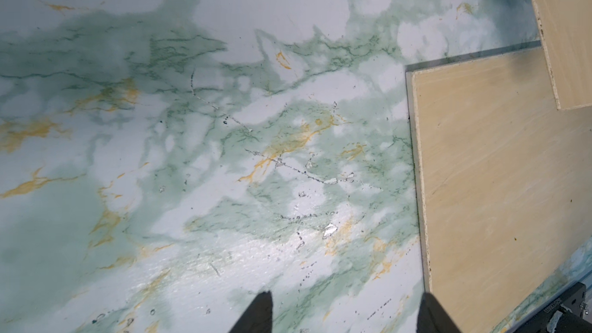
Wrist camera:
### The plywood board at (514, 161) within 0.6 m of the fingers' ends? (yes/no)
Yes

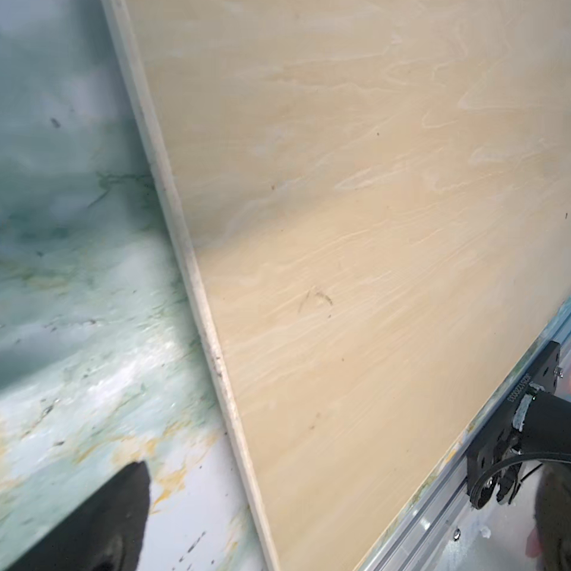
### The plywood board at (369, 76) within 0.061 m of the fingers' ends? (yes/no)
No

